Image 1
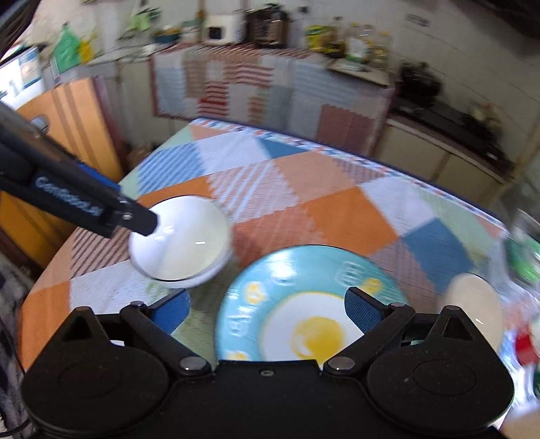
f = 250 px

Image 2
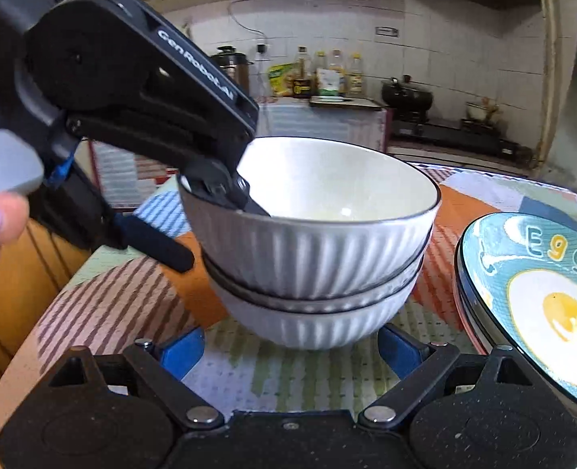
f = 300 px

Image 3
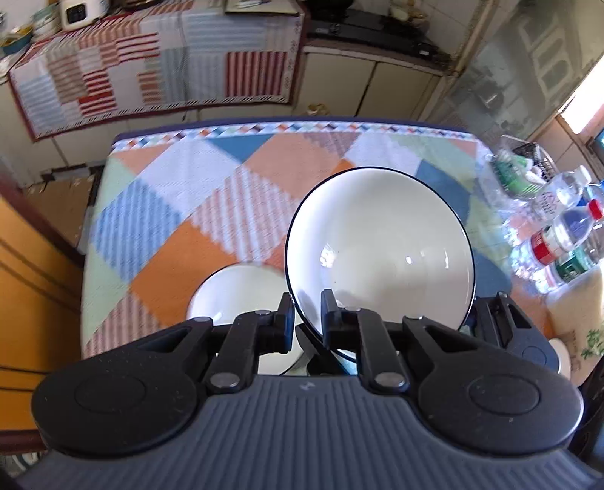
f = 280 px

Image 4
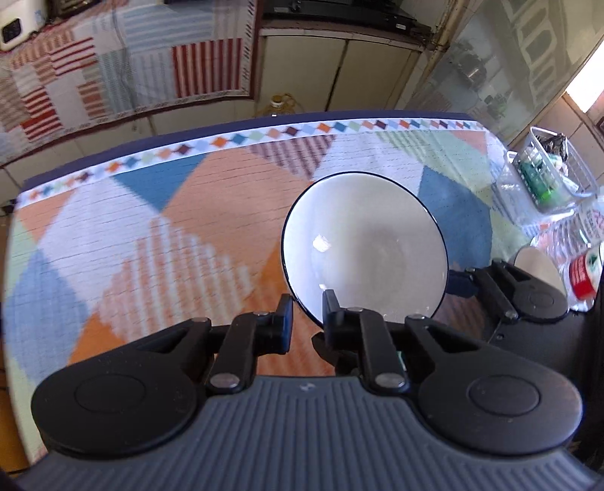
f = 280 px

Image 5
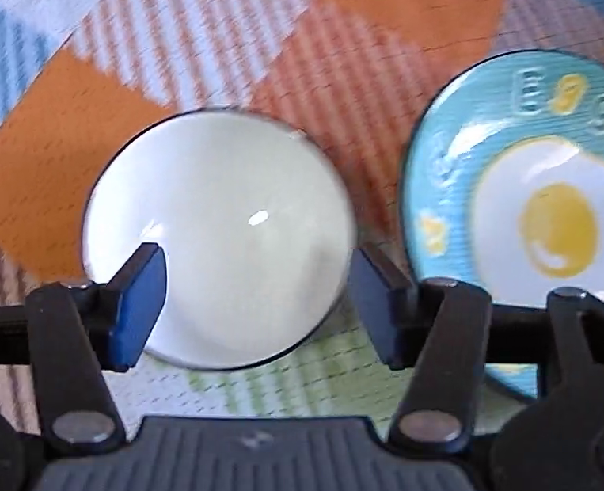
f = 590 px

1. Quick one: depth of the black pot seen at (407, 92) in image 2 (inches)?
47.3 in
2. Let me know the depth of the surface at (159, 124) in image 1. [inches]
60.5 in
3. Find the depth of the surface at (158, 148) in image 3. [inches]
16.4 in
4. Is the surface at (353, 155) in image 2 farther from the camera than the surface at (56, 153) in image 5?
no
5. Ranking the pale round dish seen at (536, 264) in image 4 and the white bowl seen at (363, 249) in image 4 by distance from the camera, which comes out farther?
the pale round dish
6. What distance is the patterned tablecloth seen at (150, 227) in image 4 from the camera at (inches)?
10.0 in
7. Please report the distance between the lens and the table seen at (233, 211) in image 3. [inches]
15.0 in
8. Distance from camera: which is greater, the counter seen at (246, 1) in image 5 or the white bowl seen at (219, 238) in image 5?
the counter
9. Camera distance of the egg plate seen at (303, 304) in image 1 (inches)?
10.4 in
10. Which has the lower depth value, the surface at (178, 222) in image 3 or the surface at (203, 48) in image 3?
the surface at (178, 222) in image 3
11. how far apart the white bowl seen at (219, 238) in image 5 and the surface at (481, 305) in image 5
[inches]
7.6 in
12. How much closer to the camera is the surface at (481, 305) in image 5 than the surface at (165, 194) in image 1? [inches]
11.7 in
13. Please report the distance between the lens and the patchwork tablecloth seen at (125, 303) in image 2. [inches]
8.1 in
